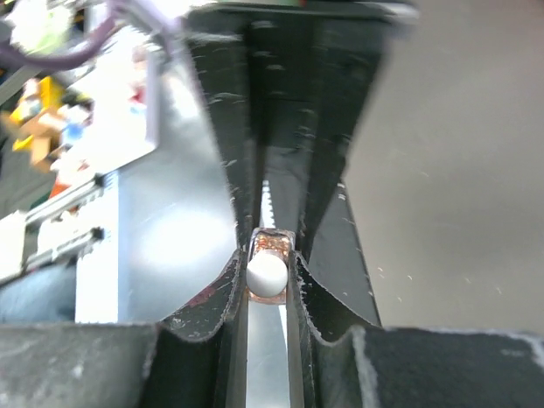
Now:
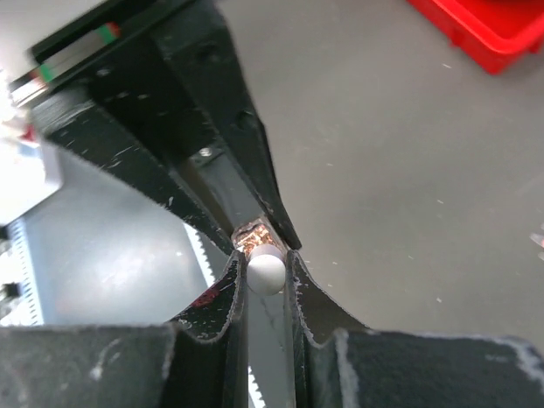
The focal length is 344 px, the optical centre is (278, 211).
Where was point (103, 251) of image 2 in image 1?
[180, 216]
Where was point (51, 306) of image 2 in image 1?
[125, 256]
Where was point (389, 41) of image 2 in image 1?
[524, 52]
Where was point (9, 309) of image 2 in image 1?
[92, 249]
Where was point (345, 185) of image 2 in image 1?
[437, 200]
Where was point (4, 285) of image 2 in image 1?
[92, 228]
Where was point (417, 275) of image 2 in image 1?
[503, 315]
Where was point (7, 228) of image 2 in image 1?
[104, 177]
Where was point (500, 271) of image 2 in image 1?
out of view
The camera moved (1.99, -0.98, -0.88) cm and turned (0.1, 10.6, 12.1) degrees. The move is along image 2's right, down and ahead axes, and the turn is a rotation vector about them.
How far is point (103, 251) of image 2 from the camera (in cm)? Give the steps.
Match in image 1: (180, 216)
Lens distortion: small
Corrected for the turn = (180, 216) rotated by (-0.1, -10.6, -12.1) degrees = (111, 246)
Shift in x = 111 - 103 = 8 px, too small to triangulate
Depth ≈ 57.8 cm
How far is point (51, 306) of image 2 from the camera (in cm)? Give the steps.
Match in image 1: (125, 256)
Lens distortion: small
Corrected for the turn = (125, 256) rotated by (-0.1, -10.6, -12.1) degrees = (56, 303)
Shift in x = 56 - 51 = 5 px, too small to triangulate
Depth ≈ 60.5 cm
